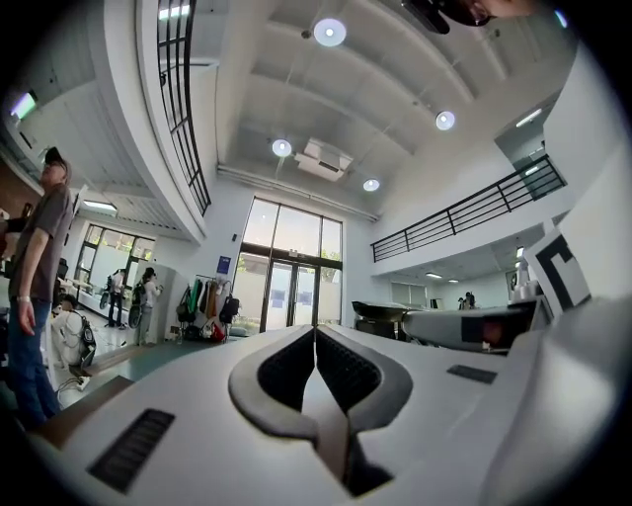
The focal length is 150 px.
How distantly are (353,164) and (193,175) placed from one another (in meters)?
4.85

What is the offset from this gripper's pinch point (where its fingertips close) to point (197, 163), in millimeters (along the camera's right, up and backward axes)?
(-2427, 1902, -2262)

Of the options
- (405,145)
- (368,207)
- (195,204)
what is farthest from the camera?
(368,207)

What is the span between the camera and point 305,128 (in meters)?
3.67

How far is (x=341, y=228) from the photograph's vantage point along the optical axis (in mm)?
5809

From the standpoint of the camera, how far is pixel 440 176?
10.915 ft

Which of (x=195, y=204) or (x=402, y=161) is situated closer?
(x=195, y=204)

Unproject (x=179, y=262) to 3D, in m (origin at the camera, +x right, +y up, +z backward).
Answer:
(-3.384, -0.263, -2.990)

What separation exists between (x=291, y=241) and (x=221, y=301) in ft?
8.88

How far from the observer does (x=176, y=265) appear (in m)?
2.94

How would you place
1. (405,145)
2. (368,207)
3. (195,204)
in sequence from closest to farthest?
1. (195,204)
2. (405,145)
3. (368,207)

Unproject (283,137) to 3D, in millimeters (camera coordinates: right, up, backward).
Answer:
(-926, 3523, -3895)

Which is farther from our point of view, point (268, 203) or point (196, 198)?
point (268, 203)

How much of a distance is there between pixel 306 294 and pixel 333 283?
1032 millimetres

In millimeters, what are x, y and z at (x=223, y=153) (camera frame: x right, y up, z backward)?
(-2589, 2824, -3434)

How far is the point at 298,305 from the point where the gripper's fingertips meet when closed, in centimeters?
454.3

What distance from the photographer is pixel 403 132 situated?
358.5cm

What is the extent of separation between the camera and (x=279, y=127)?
3.59 meters

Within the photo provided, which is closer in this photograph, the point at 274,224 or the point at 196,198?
the point at 196,198

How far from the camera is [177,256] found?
9.832 ft

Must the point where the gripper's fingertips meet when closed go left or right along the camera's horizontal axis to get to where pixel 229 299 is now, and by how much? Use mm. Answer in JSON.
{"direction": "left", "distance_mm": 1932}

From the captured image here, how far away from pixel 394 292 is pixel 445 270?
85.16 inches

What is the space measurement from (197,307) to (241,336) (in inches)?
55.92

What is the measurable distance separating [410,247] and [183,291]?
637.8 cm

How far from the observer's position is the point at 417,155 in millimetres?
4062

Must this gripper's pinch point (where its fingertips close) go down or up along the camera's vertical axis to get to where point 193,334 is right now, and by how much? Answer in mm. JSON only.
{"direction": "down", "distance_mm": 1788}

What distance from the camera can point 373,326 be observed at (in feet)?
5.84
